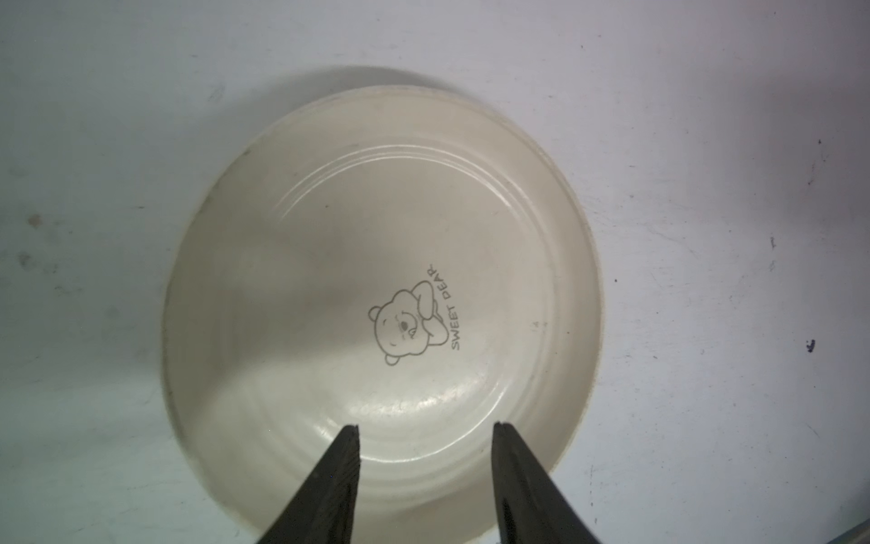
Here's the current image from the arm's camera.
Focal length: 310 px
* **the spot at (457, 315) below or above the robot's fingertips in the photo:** above
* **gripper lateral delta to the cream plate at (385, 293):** left 2.3 cm
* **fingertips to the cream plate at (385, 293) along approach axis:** 7.2 cm
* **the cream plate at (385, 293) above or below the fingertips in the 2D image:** above
